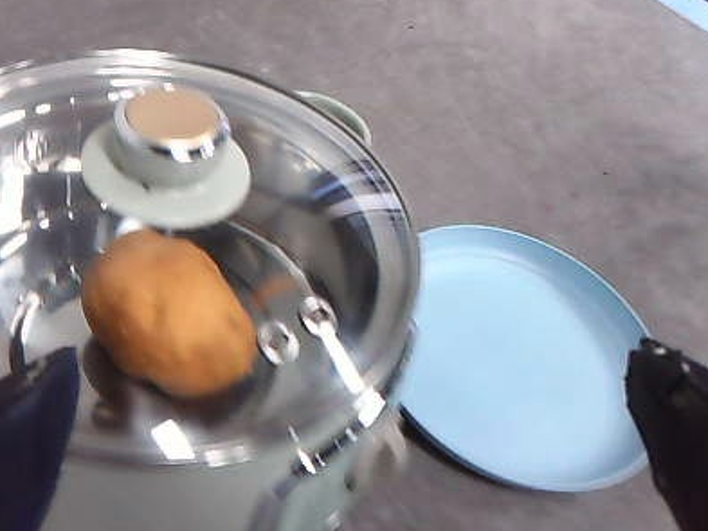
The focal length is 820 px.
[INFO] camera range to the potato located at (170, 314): 38.6 cm
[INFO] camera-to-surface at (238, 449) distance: 31.0 cm
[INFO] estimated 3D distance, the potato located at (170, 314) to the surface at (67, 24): 41.1 cm
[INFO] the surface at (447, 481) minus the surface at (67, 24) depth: -21.2 cm
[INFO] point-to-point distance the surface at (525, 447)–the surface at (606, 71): 49.6 cm
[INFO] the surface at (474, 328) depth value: 55.2 cm
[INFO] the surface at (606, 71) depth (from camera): 84.7 cm
